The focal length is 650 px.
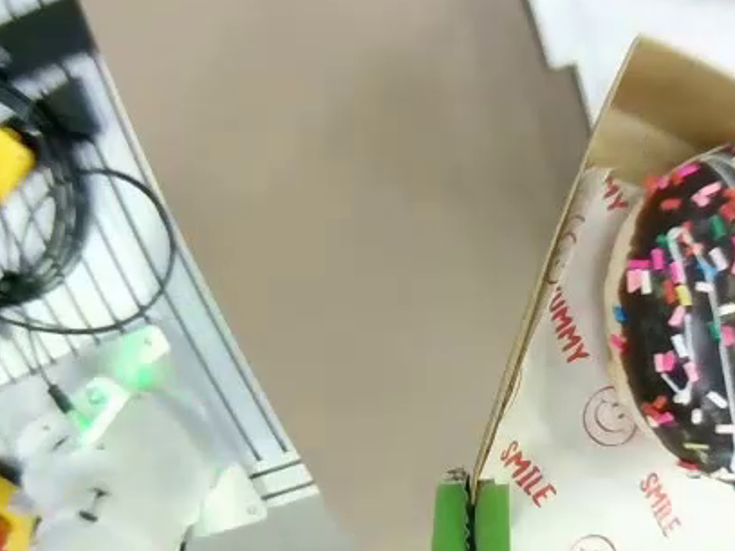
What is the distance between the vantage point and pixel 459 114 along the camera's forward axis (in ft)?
1.243

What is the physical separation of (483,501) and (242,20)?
1.043ft

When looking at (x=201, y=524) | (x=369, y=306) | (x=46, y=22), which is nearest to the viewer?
(x=369, y=306)

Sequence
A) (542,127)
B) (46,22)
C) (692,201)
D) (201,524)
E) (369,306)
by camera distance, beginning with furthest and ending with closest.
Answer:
1. (201,524)
2. (46,22)
3. (369,306)
4. (542,127)
5. (692,201)

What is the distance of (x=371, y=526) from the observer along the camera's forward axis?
49.1 cm

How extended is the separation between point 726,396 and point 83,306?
564 mm

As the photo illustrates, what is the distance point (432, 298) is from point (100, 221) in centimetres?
31.8

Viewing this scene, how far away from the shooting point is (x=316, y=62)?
0.369 m

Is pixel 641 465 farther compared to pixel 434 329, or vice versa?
pixel 434 329

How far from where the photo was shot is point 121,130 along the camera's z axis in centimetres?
52.6

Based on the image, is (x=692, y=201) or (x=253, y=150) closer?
(x=692, y=201)

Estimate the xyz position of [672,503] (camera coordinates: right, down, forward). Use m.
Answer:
(0.090, 0.067, 0.171)

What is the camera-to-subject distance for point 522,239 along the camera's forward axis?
40.6 cm

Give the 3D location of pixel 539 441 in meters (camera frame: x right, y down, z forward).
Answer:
(0.046, 0.044, 0.167)

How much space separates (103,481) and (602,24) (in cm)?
49.1

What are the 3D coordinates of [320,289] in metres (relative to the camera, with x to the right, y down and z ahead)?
(-0.030, 0.009, 0.420)

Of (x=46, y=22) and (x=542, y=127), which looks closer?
(x=542, y=127)

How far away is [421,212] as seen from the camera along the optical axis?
0.401 metres

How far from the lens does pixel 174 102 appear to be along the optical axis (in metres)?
0.377

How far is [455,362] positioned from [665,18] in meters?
0.262

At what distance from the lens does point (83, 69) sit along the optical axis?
50.0cm

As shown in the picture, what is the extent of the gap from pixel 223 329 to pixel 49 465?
210 millimetres

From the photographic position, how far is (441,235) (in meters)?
0.406
